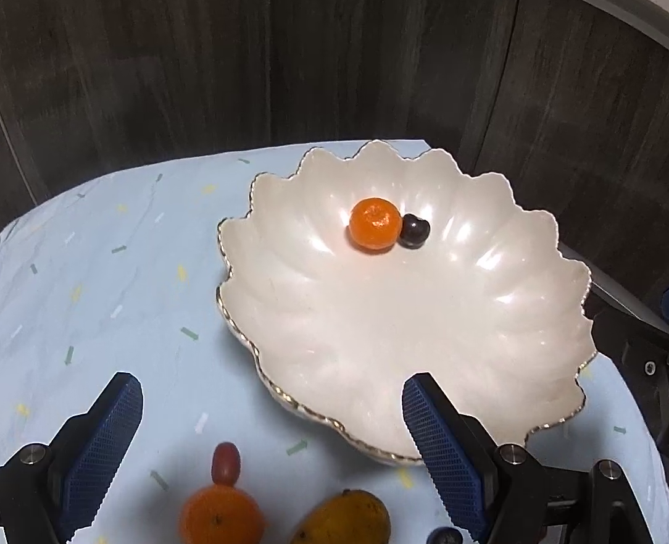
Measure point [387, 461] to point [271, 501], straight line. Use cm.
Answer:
Somewhere around 8.7 cm.
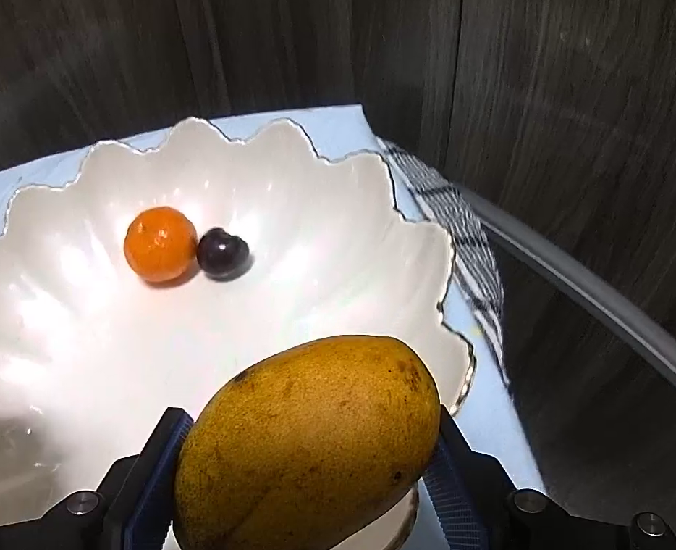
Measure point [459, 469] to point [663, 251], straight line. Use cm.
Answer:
Somewhere around 27.1 cm.
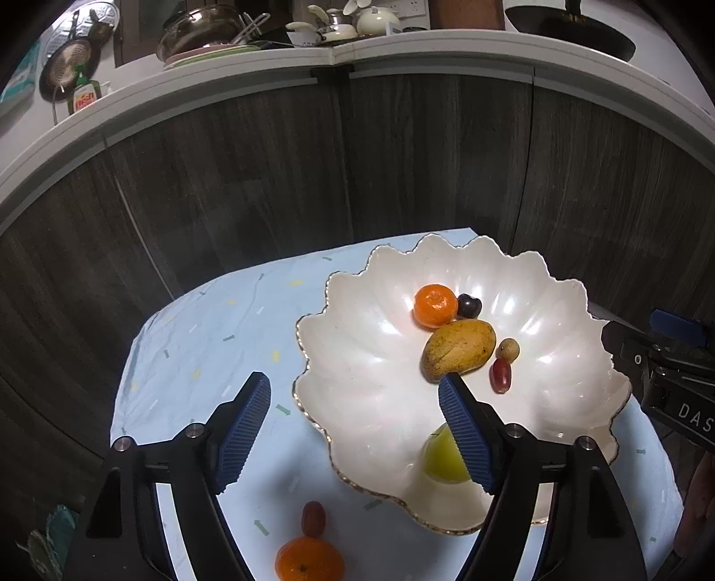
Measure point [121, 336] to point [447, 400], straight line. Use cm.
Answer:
Somewhere around 49.2 cm.
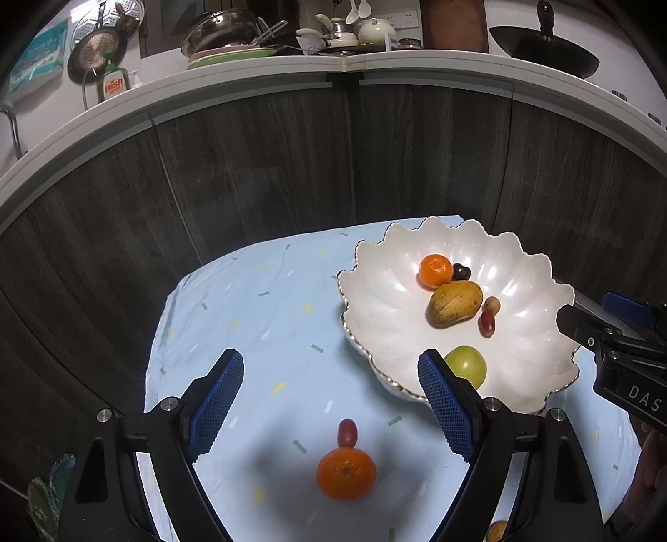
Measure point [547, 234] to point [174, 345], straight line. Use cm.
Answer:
Somewhere around 63.7 cm.
